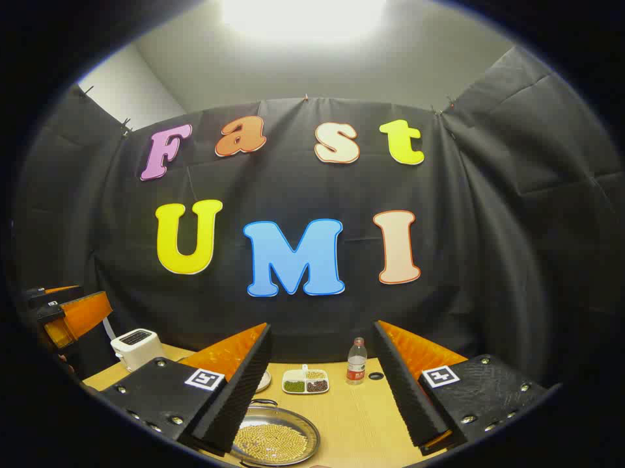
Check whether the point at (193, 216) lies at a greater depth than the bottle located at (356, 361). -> Yes.
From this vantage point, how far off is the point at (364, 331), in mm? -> Roughly 691 millimetres.
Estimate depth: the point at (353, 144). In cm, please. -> Roughly 79.1 centimetres.
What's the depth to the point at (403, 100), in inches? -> Roughly 59.8 inches.
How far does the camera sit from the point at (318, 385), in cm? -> Roughly 51.6 centimetres.
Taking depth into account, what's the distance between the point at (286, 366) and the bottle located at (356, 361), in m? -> Roughly 0.306 metres.
